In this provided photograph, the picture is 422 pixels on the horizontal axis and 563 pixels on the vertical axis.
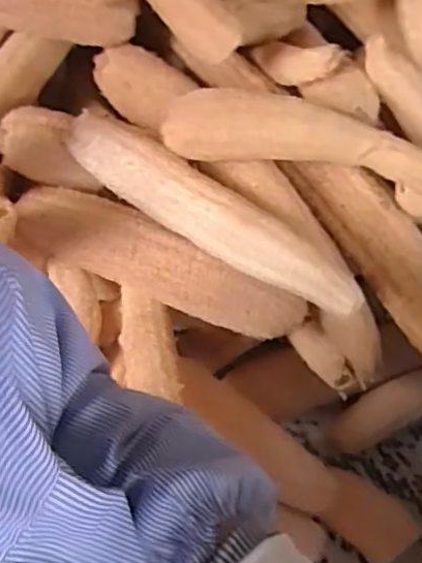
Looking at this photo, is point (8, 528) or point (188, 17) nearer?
point (8, 528)

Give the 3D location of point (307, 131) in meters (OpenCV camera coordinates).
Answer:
(0.106, -0.166, 0.758)

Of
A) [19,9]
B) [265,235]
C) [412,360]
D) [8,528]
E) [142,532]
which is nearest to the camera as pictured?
[8,528]

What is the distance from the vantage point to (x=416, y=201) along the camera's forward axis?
0.823 m

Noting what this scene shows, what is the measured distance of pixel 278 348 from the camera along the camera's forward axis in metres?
0.986

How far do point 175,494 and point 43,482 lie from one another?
0.366 ft

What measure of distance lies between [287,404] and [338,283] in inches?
12.96

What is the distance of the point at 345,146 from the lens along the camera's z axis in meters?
0.767

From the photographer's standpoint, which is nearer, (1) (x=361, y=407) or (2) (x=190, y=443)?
(2) (x=190, y=443)

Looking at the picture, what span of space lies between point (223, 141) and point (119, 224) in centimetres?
15.6

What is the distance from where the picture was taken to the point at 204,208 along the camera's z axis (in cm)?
75.0

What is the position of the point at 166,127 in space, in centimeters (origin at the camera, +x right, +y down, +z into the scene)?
(-5.2, -17.6, 76.6)

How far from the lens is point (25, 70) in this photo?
0.894 metres

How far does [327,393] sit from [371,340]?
5.59 inches

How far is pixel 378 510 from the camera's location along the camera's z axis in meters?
0.828

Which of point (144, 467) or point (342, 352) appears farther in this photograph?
point (342, 352)

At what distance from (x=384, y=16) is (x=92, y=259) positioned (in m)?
0.542

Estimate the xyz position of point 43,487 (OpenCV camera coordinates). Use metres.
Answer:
(-0.065, 0.080, 0.255)

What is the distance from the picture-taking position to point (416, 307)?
2.723ft

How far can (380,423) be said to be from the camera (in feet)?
3.246

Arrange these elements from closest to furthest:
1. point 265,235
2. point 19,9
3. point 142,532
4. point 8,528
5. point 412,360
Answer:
point 8,528, point 142,532, point 265,235, point 19,9, point 412,360

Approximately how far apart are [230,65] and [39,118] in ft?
0.861

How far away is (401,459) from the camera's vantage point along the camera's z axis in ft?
3.359
